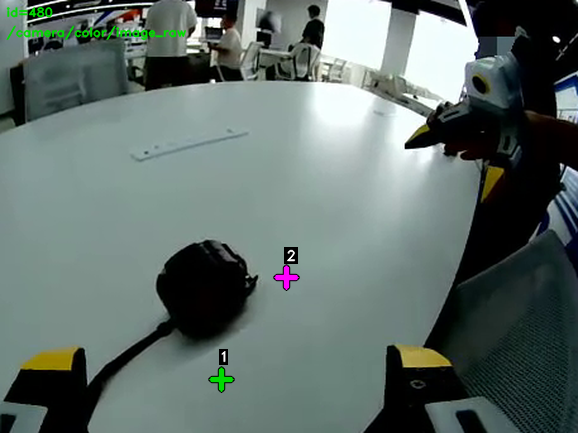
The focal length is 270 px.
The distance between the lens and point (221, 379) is 21.1 centimetres.
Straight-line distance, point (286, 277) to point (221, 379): 14.6 centimetres.
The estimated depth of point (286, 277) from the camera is 32.1 centimetres.
